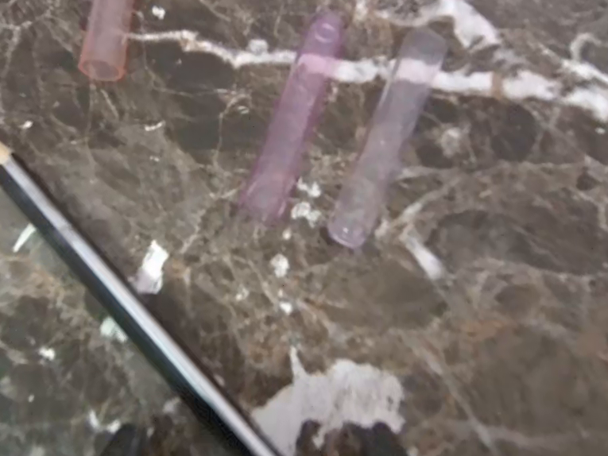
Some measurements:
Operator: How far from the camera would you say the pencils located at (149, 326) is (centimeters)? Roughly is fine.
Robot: 11cm
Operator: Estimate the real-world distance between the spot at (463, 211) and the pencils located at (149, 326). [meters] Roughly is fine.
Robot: 0.07m
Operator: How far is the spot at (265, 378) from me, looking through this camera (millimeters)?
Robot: 110mm
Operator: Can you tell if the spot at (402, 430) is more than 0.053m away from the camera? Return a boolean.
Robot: true
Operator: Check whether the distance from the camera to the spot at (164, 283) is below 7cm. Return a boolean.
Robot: false
